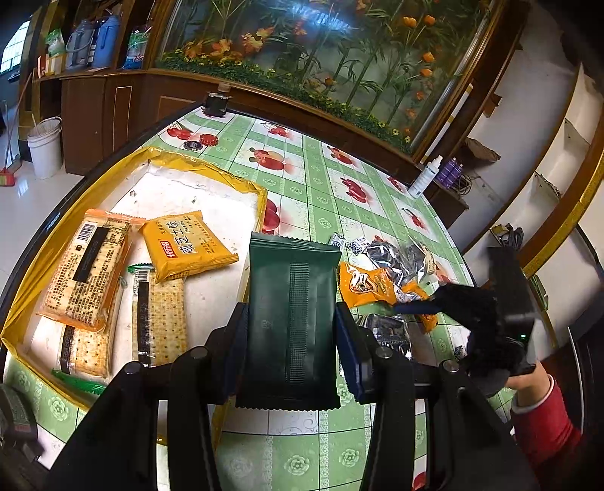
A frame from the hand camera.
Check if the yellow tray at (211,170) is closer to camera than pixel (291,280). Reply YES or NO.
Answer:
NO.
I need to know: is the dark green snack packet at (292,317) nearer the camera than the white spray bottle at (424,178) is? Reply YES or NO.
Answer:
YES.
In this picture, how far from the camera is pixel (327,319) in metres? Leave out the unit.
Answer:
0.110
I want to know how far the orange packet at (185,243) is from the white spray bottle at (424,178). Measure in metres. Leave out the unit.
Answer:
0.730
